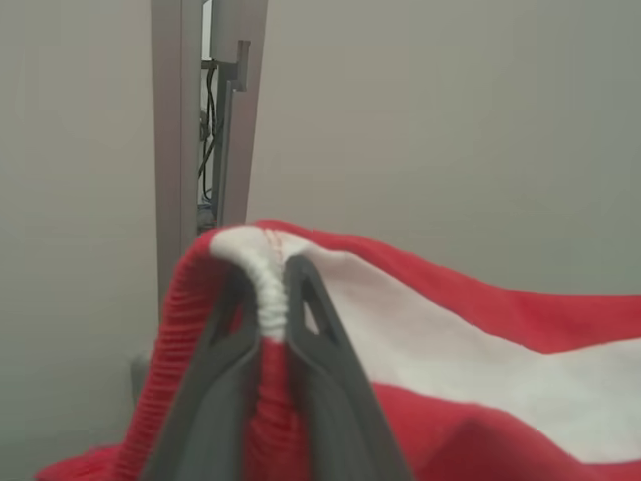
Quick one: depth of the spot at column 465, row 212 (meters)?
0.501 m.
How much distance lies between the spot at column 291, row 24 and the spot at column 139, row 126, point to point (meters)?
0.130 m.
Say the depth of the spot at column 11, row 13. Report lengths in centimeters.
26.7 cm.
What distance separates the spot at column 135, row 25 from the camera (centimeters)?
30.3 cm.
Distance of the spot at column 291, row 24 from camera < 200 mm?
No.
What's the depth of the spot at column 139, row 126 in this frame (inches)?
13.2 in.
